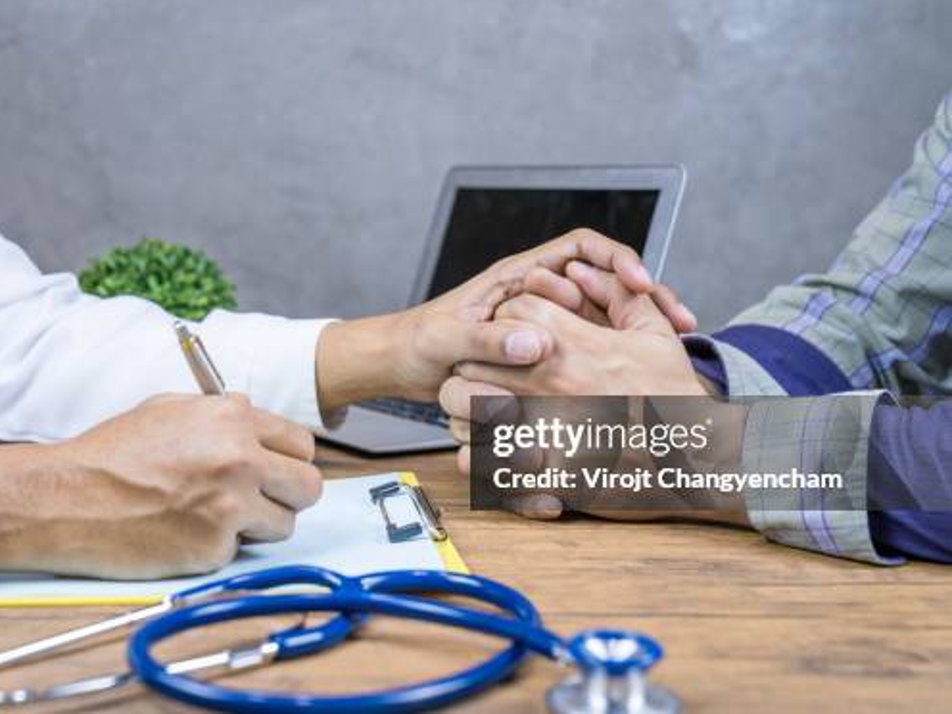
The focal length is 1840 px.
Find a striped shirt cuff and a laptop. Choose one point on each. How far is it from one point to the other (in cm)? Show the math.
Striped shirt cuff: pixel (814, 455), depth ≈ 101.9 cm
Laptop: pixel (507, 231), depth ≈ 158.6 cm
Offset in the image plane ≈ 19.8 cm
Depth offset = 158.6 − 101.9 = 56.7 cm
Straight-line distance = √(offset in the image plane² + depth offset²) = √(19.8² + 56.7²) = 60.1 cm
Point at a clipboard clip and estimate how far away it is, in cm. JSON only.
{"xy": [419, 505], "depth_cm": 103.6}
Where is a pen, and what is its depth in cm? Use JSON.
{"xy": [198, 361], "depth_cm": 102.1}
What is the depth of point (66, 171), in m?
2.032
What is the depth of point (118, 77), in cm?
201.4
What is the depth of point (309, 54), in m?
2.016
